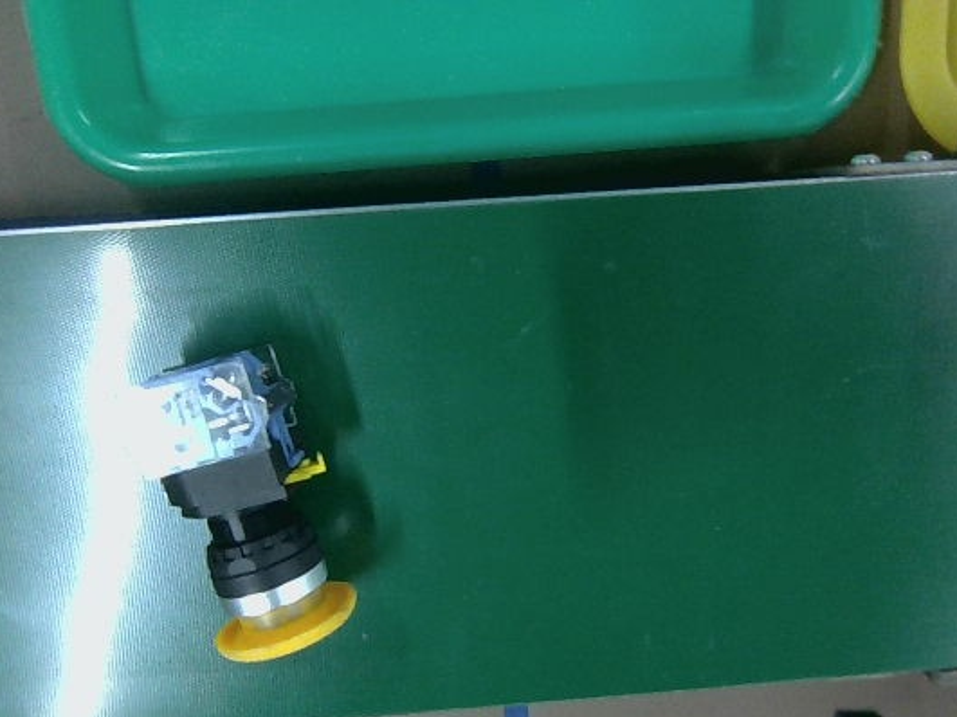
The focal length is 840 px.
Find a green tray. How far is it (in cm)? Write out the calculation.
Position in the image: (168, 90)
Endpoints: (44, 91), (858, 91)
Apparent size = 858 − 44 = 814 px
Real size ≈ 21.8 cm
Distance from the camera = focal length × real size / apparent size = 840 × 21.8 / 814 = 22.5 cm
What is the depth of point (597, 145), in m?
0.23
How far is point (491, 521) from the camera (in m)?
0.21
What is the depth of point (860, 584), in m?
0.21
